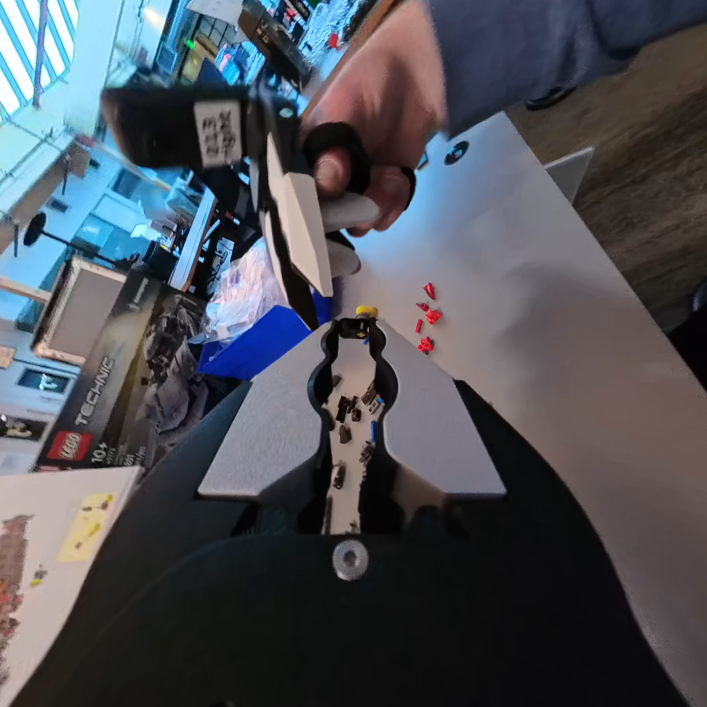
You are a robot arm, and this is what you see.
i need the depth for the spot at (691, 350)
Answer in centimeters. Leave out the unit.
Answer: 23.6
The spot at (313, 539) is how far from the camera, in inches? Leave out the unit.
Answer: 2.0
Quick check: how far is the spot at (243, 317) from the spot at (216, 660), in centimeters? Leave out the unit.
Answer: 46.9
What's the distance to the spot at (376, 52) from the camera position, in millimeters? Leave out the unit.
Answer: 181
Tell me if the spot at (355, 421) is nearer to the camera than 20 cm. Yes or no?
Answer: No.
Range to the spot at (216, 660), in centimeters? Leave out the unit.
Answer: 3.9
